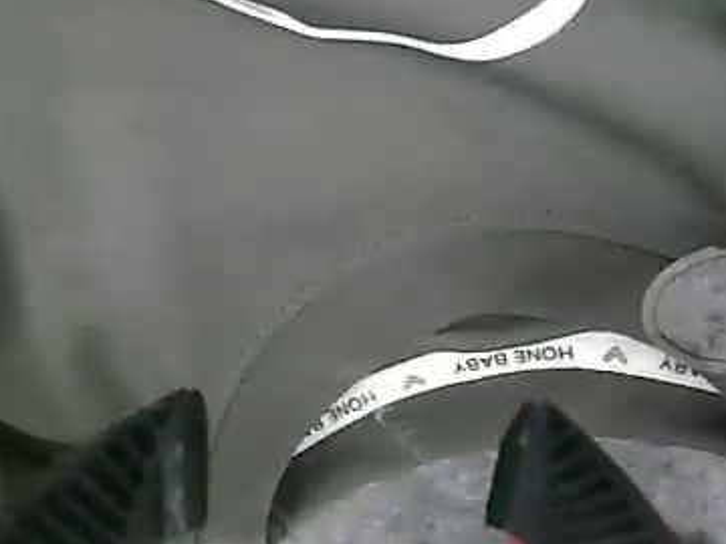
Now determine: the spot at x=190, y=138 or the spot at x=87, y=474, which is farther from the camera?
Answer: Looks like the spot at x=190, y=138.
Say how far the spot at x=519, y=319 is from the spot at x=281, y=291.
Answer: Roughly 5.4 cm.
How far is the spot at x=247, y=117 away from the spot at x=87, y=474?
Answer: Around 9.9 cm.
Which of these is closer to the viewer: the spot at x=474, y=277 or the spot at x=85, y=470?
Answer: Closer: the spot at x=85, y=470
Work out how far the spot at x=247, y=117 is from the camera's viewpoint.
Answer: It's about 18.8 cm away.
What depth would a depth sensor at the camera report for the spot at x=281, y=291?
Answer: Maybe 20.8 cm.
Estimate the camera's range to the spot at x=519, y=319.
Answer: The camera is 21.2 cm from the spot at x=519, y=319.
